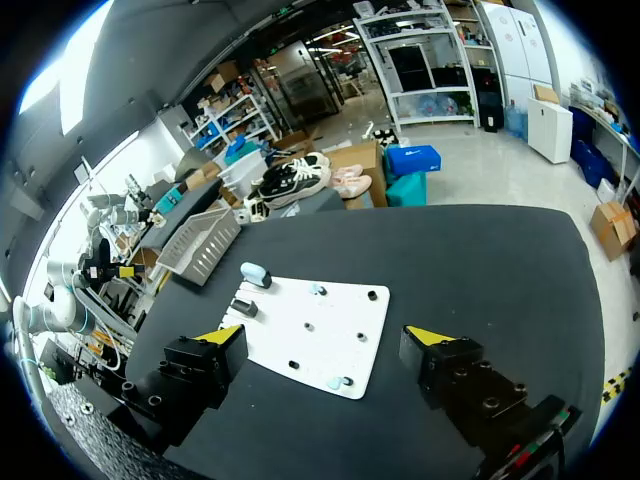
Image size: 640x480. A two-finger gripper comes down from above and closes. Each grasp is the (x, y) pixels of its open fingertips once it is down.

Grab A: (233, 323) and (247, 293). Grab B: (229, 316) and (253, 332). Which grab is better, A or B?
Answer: A

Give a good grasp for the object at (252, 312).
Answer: [[242, 321], [253, 298]]

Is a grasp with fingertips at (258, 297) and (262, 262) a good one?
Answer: Yes

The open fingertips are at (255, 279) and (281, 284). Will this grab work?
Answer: No

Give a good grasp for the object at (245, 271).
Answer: [[244, 280], [278, 276]]

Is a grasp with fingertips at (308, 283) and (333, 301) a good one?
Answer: No

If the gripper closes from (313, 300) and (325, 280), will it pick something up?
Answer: Yes

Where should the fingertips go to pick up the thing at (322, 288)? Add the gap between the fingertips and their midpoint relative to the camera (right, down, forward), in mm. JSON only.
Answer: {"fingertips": [[311, 298], [324, 281]], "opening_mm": 34, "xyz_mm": [-10, 61, 329]}

